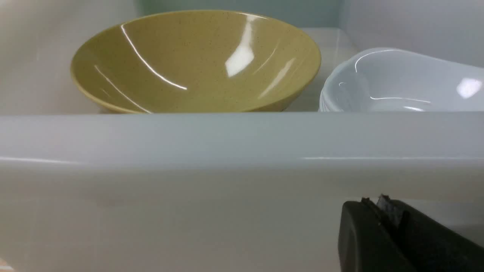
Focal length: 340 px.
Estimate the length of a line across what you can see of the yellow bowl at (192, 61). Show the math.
Actual size ≈ 21.5 cm
Opposite edges: (71, 62), (320, 60)
Size in the image = √((320 - 71)² + (62 - 60)²) = 249 px
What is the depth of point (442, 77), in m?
0.251
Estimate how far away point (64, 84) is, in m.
0.335
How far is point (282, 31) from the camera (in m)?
0.373
